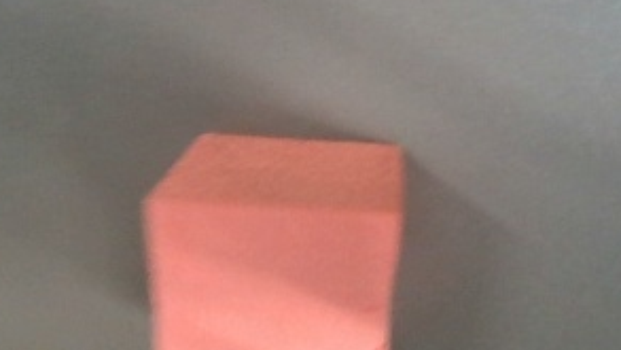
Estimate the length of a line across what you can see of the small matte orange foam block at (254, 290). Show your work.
Real size ≈ 5.7 cm
Opposite edges: (150, 284), (391, 299)
Size in the image = √((391 - 150)² + (299 - 284)²) = 241 px
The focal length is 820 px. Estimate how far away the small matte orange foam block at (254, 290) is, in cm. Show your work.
Distance = focal length · real size / size in the image = 820 · 5.7 / 241 = 19.4 cm
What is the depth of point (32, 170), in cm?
25.3
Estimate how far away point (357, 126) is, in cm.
23.8
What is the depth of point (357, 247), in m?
0.187
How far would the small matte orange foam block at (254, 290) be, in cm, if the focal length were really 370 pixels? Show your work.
Distance = focal length · real size / size in the image = 370 · 5.7 / 241 = 8.8 cm
